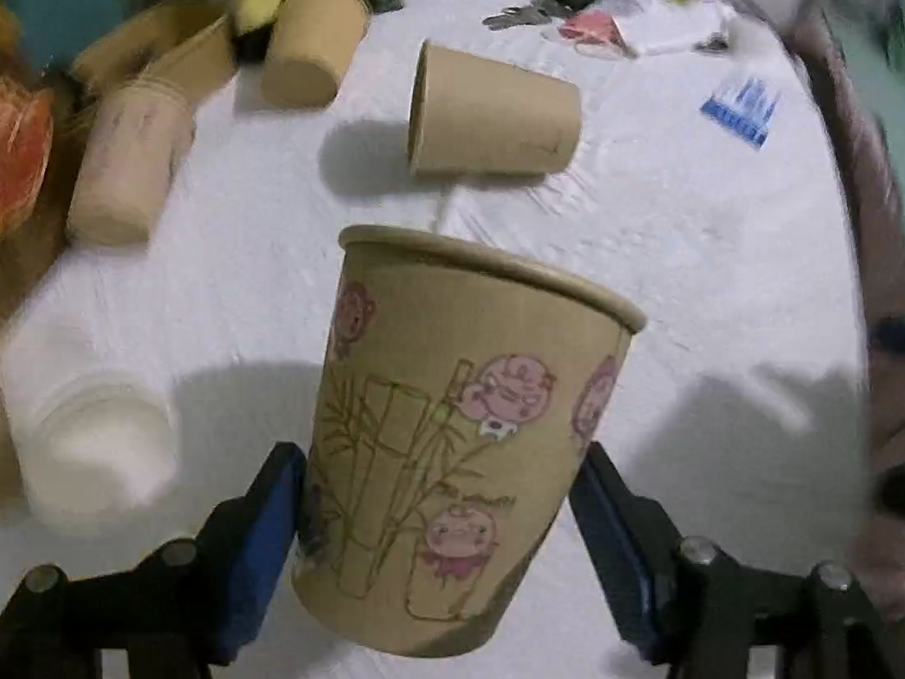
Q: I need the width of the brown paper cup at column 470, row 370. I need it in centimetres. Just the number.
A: 5.4
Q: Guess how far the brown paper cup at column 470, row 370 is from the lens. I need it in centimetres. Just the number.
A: 8.5
